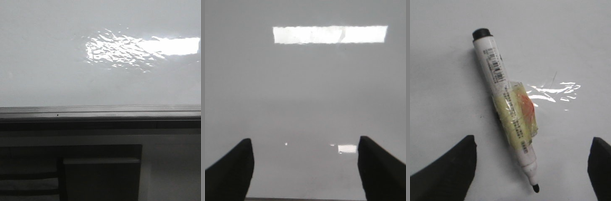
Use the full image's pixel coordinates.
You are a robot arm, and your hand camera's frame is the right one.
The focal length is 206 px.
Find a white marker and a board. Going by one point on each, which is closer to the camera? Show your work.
White marker: pixel (504, 101), depth ≈ 15.4 cm
Board: pixel (608, 46), depth ≈ 19.5 cm
Depths: 15.4 < 19.5
Closer: white marker
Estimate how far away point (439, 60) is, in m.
0.17
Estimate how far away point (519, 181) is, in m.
0.18
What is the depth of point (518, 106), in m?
0.16
